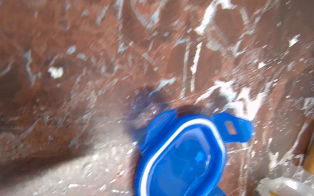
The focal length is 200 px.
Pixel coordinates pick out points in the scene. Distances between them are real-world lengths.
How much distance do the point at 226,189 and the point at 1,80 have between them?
21.0 cm

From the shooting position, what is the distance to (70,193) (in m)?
0.113

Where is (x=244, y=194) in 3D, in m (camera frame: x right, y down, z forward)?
(0.096, 0.102, 0.232)

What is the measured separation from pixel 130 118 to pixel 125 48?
4.0 centimetres

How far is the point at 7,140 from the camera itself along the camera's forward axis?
89 millimetres

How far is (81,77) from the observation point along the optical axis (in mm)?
103

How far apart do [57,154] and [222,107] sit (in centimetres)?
13.0

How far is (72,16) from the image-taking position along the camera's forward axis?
0.094 meters

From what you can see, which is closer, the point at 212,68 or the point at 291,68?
the point at 212,68

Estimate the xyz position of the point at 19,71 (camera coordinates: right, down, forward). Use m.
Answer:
(-0.063, -0.011, 0.086)

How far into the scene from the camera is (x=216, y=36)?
15.2 centimetres

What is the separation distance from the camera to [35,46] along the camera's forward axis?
0.088 metres

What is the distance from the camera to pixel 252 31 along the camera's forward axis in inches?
6.82

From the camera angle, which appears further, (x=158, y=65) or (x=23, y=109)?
(x=158, y=65)

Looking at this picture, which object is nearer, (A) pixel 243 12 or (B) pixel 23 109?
(B) pixel 23 109

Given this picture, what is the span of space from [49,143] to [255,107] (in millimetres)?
182

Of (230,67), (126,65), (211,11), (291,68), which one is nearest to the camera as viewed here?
(126,65)

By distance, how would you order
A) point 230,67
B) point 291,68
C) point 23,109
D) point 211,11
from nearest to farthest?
point 23,109, point 211,11, point 230,67, point 291,68

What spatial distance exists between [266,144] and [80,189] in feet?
0.660

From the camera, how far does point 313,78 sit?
10.10 inches

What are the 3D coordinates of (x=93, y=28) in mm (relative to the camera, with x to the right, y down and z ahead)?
(-33, -34, 101)

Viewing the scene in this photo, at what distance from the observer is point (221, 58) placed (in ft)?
0.524

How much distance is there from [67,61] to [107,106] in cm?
3.2
